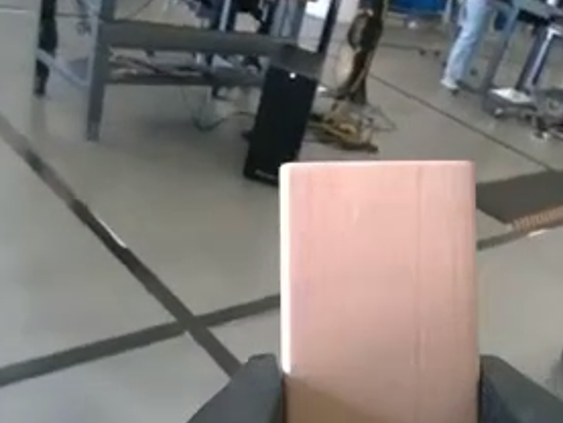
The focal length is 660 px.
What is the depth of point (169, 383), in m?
1.964
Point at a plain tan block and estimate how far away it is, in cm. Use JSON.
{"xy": [379, 218], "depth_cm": 10.4}
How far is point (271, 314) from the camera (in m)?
2.439
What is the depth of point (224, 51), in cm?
378.4
